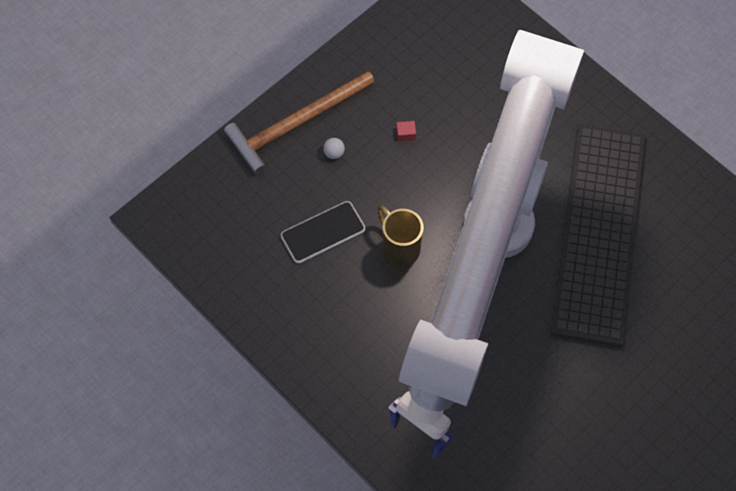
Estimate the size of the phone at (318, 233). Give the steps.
Actual size ≈ 14.5 cm
Edge pixels: (287, 249), (357, 215)
Size in the image = sqrt((357 - 287)^2 + (249 - 215)^2) = 78 px
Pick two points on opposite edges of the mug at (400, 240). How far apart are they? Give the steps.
Actual size ≈ 10.3 cm
Edge pixels: (400, 209), (400, 265)
Size in the image = 265 - 209 = 56 px
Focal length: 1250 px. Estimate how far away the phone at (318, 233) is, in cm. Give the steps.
Depth = focal length * actual size / size in the image = 1250 * 14.5 / 78 = 232.4 cm
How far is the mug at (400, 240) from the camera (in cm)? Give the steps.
Depth = focal length * actual size / size in the image = 1250 * 10.3 / 56 = 229.9 cm
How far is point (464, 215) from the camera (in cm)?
229.6
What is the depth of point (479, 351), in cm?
182.1
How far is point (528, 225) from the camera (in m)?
2.280
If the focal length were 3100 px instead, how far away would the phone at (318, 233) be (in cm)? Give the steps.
Depth = focal length * actual size / size in the image = 3100 * 14.5 / 78 = 576.3 cm
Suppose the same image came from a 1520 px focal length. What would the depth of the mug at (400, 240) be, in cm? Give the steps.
Depth = focal length * actual size / size in the image = 1520 * 10.3 / 56 = 279.6 cm
